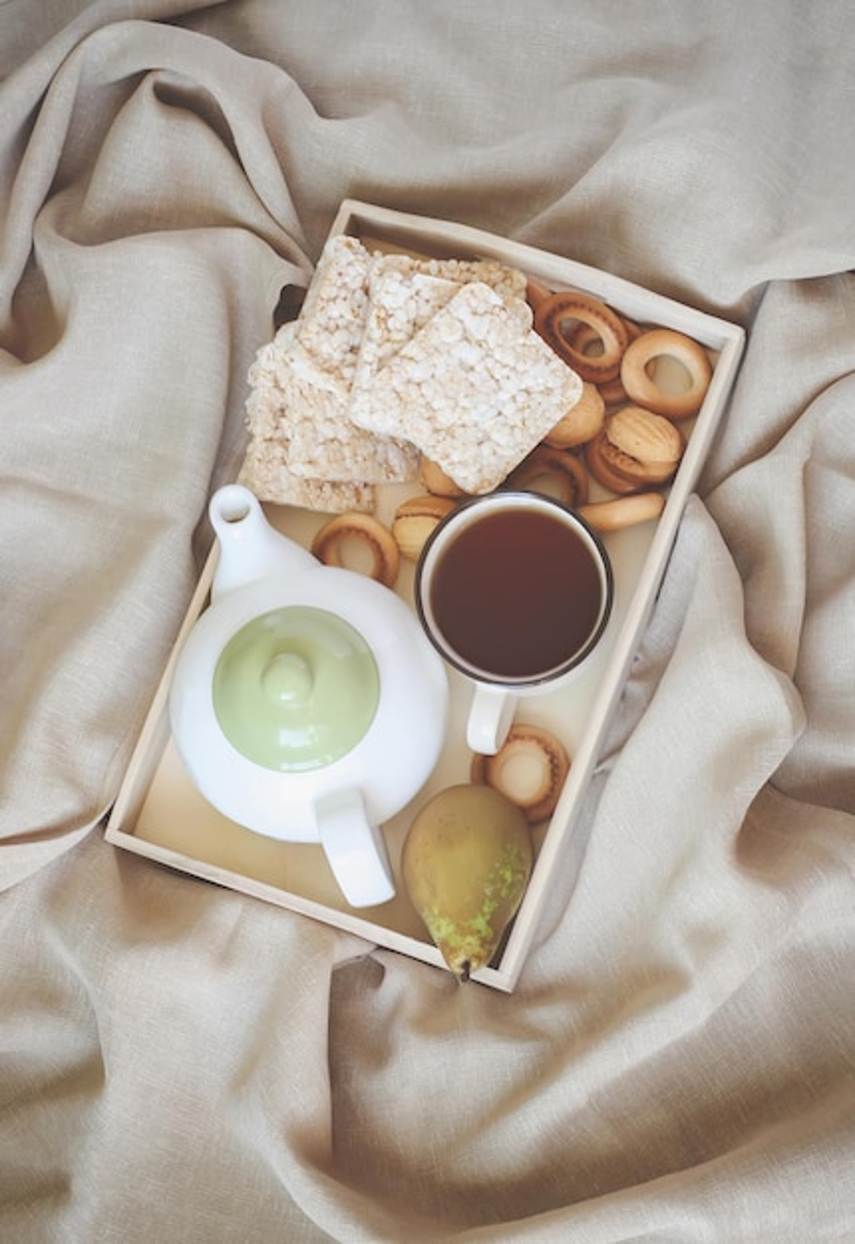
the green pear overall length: 9.2cm
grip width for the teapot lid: 7.9cm
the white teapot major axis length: 21.2cm
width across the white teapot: 13.1cm
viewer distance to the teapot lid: 97.9cm
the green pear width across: 6.1cm
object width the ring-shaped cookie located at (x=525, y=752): 4.5cm
